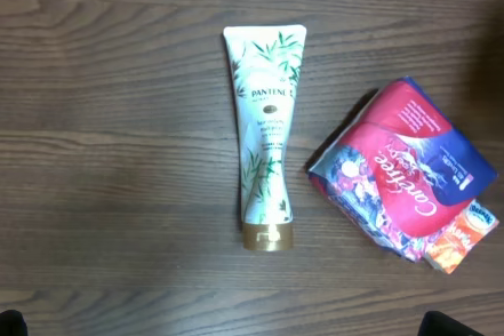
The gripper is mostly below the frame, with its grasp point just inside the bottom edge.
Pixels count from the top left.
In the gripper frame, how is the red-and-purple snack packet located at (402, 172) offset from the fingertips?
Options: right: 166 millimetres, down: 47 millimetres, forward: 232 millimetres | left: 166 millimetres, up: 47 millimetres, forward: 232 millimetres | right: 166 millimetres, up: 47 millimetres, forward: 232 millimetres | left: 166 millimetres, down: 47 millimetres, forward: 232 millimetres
right: 166 millimetres, down: 47 millimetres, forward: 232 millimetres
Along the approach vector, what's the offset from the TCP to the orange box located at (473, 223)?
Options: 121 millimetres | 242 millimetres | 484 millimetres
242 millimetres
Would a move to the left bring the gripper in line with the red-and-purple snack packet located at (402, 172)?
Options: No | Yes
No
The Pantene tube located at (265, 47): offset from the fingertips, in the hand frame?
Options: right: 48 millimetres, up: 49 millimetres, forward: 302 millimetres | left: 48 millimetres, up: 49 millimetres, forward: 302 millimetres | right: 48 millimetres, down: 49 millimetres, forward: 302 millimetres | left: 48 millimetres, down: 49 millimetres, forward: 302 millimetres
right: 48 millimetres, up: 49 millimetres, forward: 302 millimetres
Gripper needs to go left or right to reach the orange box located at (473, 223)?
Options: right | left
right
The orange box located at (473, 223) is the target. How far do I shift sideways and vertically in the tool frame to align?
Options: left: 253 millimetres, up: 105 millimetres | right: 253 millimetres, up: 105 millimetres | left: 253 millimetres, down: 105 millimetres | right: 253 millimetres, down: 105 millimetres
right: 253 millimetres, down: 105 millimetres
